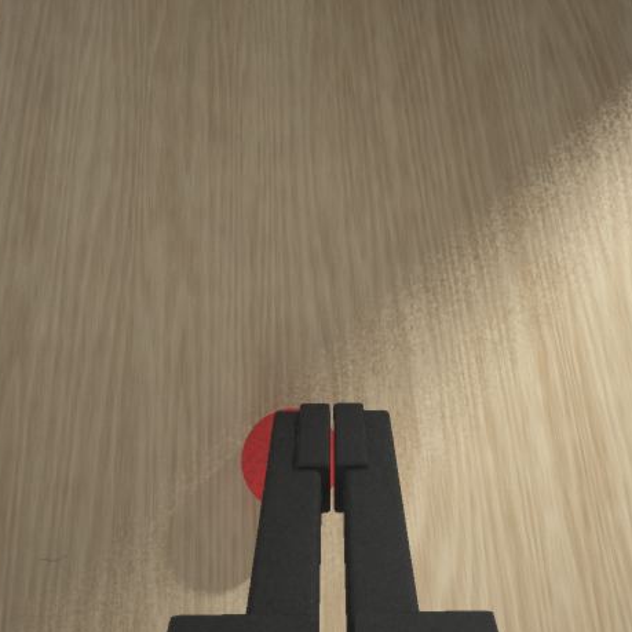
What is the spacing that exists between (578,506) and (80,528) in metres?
0.215

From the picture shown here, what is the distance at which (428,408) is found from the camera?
267mm

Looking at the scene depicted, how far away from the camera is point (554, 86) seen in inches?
12.49

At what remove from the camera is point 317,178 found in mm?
303

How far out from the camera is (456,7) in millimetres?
335

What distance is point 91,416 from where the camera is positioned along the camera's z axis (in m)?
0.270

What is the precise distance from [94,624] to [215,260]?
0.538ft

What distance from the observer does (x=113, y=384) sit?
0.274m

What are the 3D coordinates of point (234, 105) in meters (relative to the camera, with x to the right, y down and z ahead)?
(-0.044, -0.115, 0.317)

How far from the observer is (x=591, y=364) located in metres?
0.271

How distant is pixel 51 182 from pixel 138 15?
114 mm

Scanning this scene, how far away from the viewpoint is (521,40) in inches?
12.87

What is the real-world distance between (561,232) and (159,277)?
8.02 inches

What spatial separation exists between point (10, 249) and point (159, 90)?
0.115 metres

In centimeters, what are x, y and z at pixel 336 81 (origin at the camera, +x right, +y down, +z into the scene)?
(1.2, -13.1, 32.1)

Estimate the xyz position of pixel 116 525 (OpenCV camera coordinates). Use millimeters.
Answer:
(-85, 89, 256)

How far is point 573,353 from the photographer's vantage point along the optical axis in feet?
0.895
